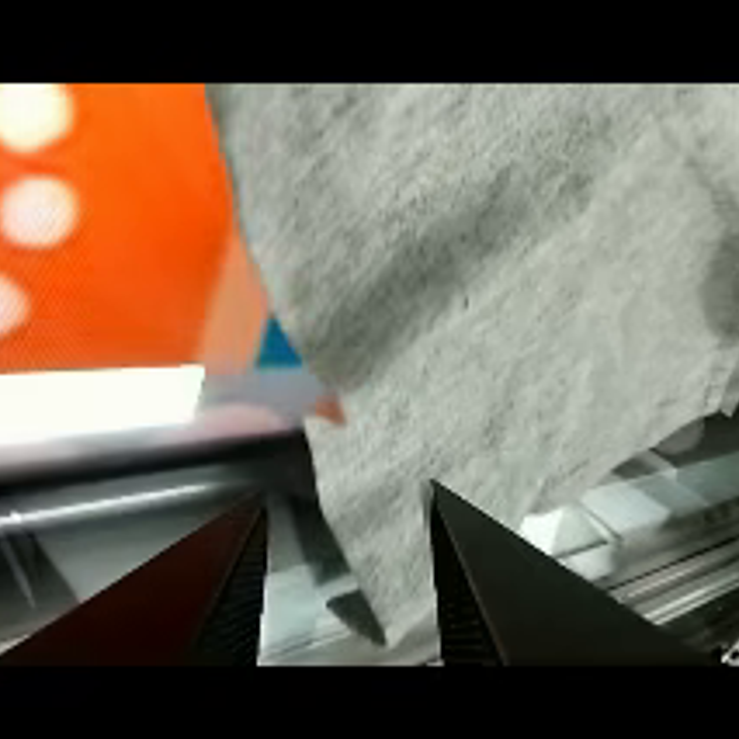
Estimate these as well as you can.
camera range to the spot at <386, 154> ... 0.154 metres
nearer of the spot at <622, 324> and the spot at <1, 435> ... the spot at <1, 435>
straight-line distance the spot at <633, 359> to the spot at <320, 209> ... 0.147 metres
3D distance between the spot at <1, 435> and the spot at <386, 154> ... 0.094 metres
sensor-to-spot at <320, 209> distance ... 0.153 metres
